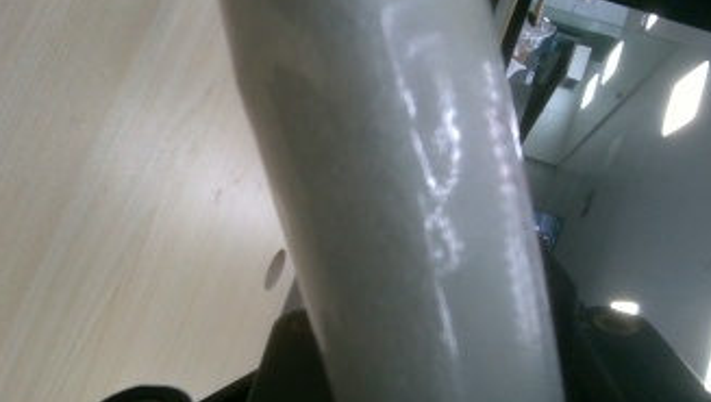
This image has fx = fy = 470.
What depth would a depth sensor at the camera report for the surface at (562, 129) in centimetres?
=> Approx. 353.5 cm.
Which of the surface at (153, 114) and the surface at (659, 181) is at the front, depth-wise?
=> The surface at (153, 114).
Is the surface at (248, 340) in excess of 80 cm from the lens?
=> No.
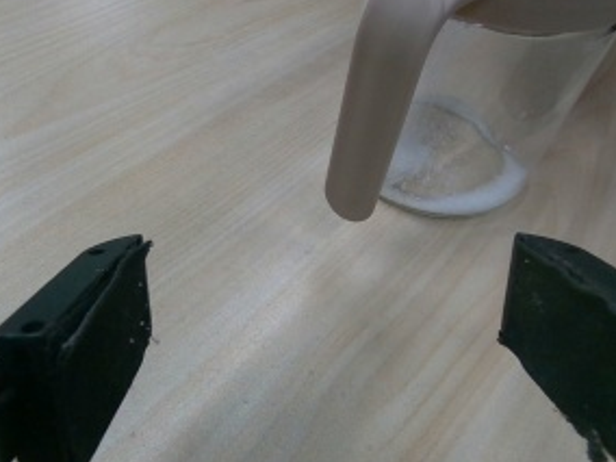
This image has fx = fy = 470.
What depth would a depth sensor at the camera report for the surface at (33, 276) in centimetres?
=> Approx. 15.0 cm.
Which of the beige strap at (374, 105) and the jar at (491, 118) is at the front, depth-wise?
=> The beige strap.
Is the surface at (276, 1) in excess of 60 cm from the lens?
=> No.
